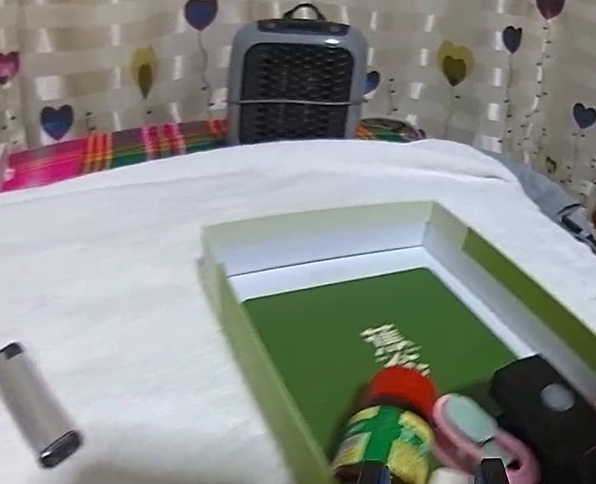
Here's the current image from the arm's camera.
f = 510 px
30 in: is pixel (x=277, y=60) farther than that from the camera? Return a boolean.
false

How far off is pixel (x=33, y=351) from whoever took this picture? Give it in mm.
231 mm

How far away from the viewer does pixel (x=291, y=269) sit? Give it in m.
0.288 m

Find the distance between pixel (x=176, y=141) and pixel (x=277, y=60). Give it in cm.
15.8 cm

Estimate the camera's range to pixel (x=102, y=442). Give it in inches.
7.4 in

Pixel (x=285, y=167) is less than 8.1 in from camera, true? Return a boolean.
false

